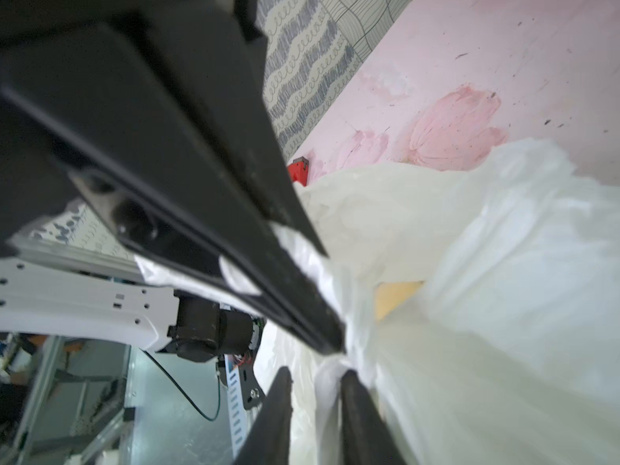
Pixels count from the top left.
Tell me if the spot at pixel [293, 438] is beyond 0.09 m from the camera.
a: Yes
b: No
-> a
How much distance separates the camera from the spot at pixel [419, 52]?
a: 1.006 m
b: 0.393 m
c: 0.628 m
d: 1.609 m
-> b
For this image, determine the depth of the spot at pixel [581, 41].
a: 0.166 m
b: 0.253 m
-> b
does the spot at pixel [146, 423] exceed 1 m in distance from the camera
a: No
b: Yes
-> a
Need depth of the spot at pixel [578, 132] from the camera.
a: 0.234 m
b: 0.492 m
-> a
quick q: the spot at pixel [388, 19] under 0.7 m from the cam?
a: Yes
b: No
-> a
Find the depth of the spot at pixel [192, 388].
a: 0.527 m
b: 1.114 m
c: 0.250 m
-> a
